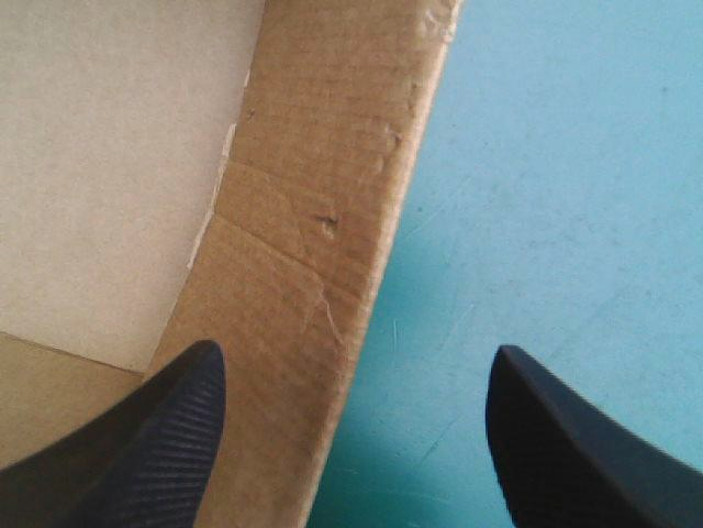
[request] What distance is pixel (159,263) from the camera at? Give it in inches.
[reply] 9.1 in
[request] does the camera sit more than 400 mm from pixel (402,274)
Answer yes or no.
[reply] No
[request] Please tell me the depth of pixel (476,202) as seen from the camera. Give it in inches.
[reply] 9.2 in
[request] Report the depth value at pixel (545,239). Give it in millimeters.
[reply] 234 mm
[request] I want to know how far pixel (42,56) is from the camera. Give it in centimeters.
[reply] 22.8 cm
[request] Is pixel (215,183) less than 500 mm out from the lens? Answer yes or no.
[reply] Yes
